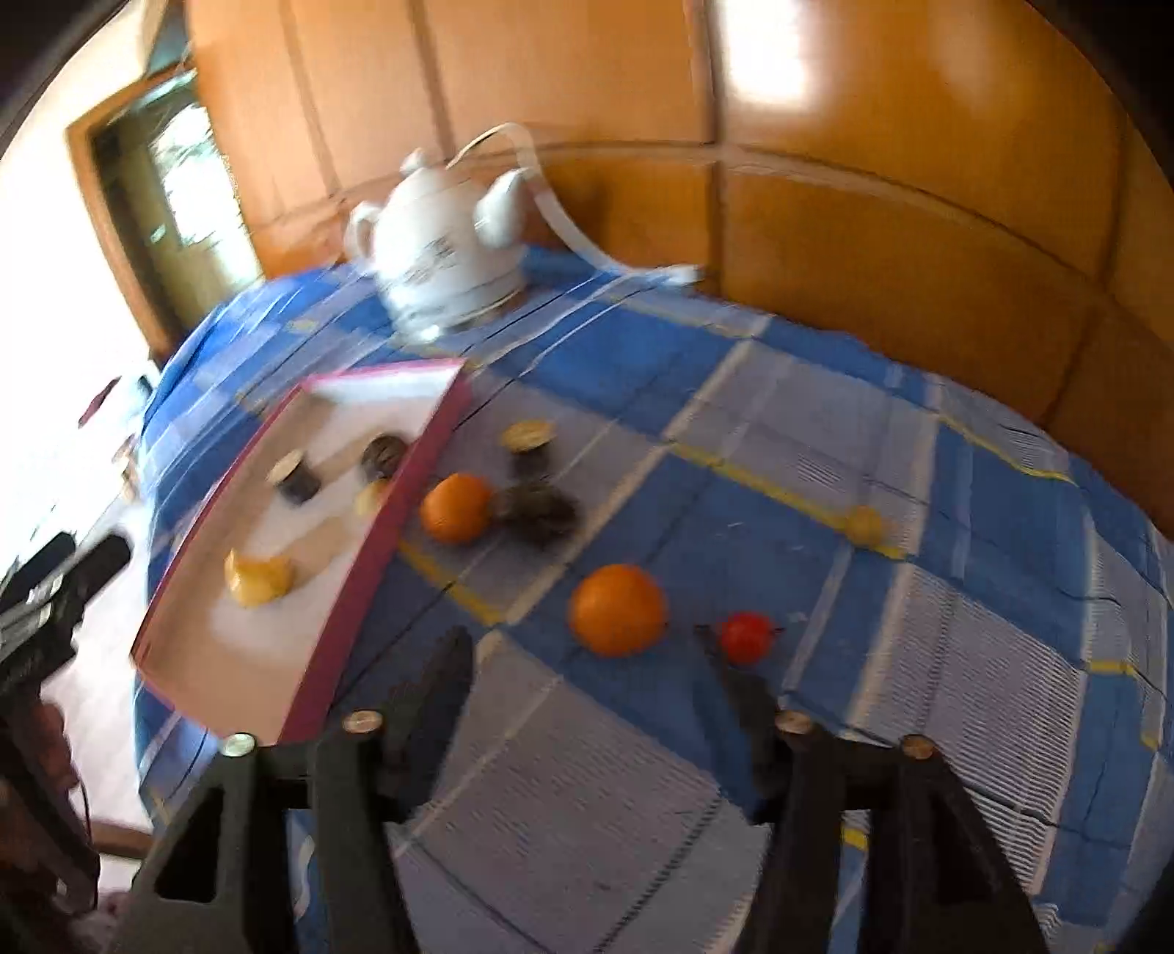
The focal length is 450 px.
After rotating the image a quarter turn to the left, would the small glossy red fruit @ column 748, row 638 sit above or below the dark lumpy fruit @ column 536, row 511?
above

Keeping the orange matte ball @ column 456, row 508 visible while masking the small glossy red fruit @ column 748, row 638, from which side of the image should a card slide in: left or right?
right

